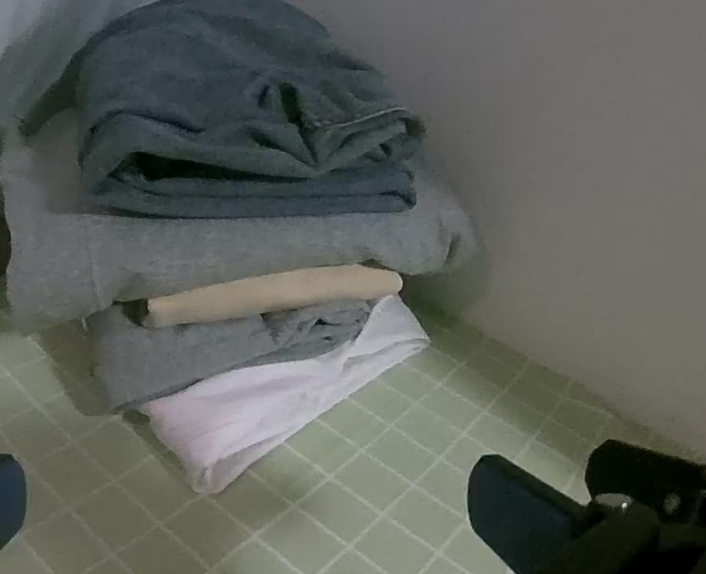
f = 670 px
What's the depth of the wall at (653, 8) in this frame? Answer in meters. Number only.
0.452

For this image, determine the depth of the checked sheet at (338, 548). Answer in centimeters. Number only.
40.1

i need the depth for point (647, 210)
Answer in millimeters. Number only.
515

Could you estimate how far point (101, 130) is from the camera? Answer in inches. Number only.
16.7

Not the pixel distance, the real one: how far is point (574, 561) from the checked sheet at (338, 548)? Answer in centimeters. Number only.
35.1

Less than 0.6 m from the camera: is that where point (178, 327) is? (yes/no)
Yes.

